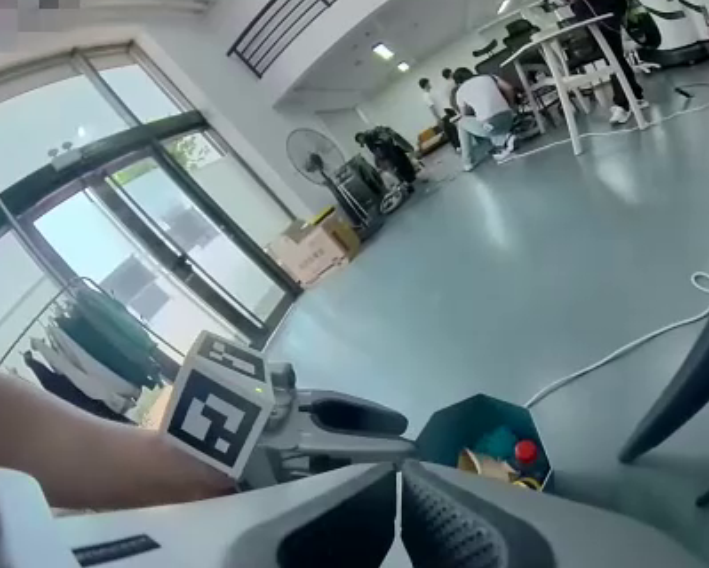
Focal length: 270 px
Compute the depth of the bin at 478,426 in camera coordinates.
0.39 m.

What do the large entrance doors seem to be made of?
They seem to be made of glass panels set in dark metal frames.

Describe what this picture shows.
A gripper is held above the floor of a bright, open room with glass doors, a clothes rack, an open container of items, and people near tables in the background.

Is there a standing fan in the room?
Yes, there is.

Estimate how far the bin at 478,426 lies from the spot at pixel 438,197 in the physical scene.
2.39 m.

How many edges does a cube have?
Twelve edges

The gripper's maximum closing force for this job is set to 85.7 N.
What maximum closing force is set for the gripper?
The maximum closing force is set to 85.7 N.

